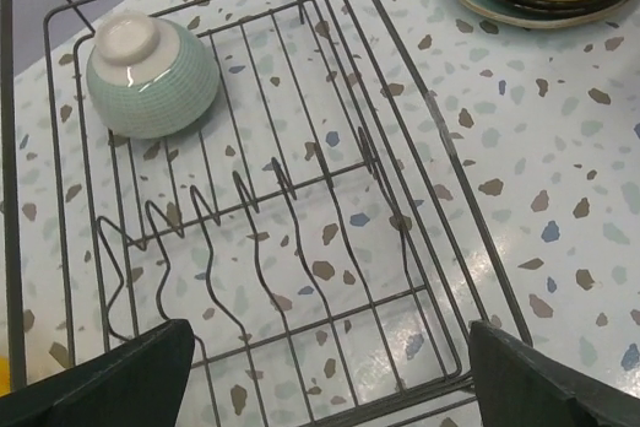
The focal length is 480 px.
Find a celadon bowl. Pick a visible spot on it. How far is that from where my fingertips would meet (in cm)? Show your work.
Where the fingertips would meet: pixel (329, 333), depth ≈ 14.8 cm
Celadon bowl: pixel (153, 73), depth ≈ 36.9 cm
Ahead = object depth − fingertip depth = 36.9 − 14.8 = 22.1 cm
Right of the fingertips ≈ -14.9 cm
Down from the fingertips ≈ -16.5 cm
Distance = √(ahead² + right² + down²) = √(22.1² + (-14.9)² + (-16.5)²) = 31.3 cm
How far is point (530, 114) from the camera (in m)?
0.399
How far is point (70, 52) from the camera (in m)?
0.483
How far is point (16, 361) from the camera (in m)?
0.244
